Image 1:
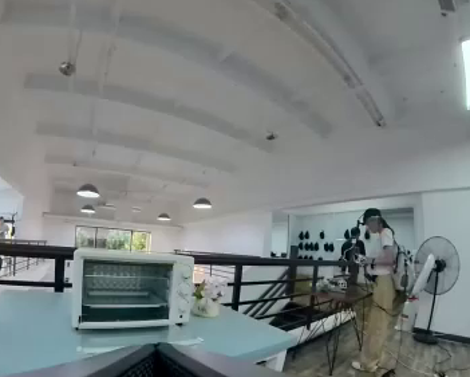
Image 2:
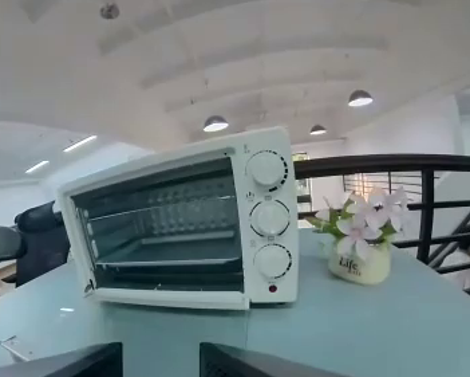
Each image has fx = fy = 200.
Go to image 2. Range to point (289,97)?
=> 18.6 feet
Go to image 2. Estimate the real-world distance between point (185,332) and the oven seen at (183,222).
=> 1.1 feet
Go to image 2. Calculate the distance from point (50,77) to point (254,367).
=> 11.2 feet
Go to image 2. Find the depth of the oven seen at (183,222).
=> 1.8 feet
